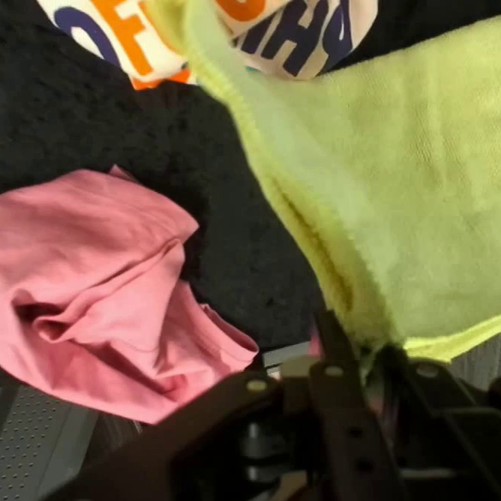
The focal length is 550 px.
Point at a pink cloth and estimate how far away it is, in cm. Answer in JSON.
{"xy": [46, 265], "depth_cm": 31.8}
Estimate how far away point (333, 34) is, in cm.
25.5
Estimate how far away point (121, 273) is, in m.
0.336
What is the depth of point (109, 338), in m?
0.355
